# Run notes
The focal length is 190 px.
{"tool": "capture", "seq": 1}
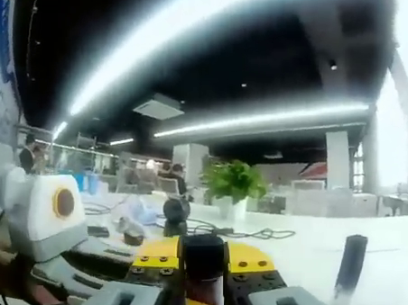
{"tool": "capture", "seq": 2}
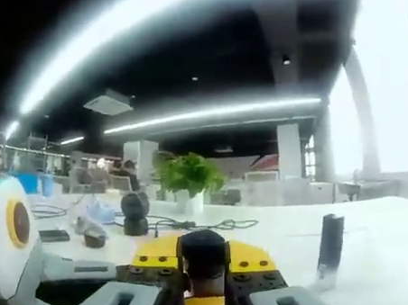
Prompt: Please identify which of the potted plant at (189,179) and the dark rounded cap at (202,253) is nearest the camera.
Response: dark rounded cap

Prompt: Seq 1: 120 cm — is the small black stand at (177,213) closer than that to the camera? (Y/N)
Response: Y

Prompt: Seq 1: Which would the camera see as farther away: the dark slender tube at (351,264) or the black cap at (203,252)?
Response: dark slender tube

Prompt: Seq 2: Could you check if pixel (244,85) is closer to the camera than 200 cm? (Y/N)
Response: N

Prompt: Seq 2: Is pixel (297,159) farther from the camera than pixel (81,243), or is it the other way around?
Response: pixel (297,159)

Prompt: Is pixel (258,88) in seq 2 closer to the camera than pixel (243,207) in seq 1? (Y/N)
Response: N

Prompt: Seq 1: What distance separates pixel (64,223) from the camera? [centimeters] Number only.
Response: 12.0

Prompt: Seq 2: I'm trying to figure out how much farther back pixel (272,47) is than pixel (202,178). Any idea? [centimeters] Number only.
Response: 133.1

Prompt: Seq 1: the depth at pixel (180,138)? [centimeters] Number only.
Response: 532.8

